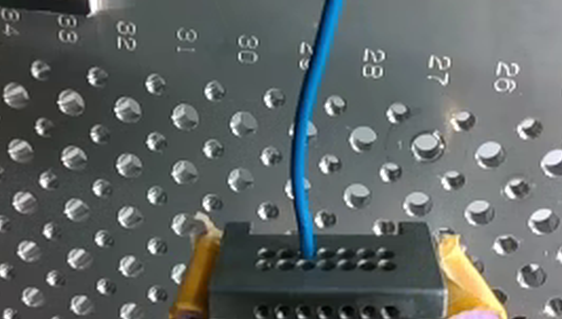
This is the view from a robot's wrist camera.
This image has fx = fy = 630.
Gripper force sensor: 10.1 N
- The point at pixel <552, 246> is how far from pixel <241, 142>? In inches, please. A rough figure will do. Just the number.
= 4
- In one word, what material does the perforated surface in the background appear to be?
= Metal
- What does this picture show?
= A dark grey block with rows of small holes is held between two orange-yellow fingers, with a blue wire at its top, in front of a metal plate full of holes and marked with numbers.
- What's the depth to the point at pixel <552, 246>? In inches, please. A rough figure will do. Just the number.
= 8
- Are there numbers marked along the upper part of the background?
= Yes, there are numbers marked along it.
- Is pixel <239, 58> further back in the scene than pixel <51, 275>? Yes or no?
= No.
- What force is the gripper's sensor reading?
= 10.1 N
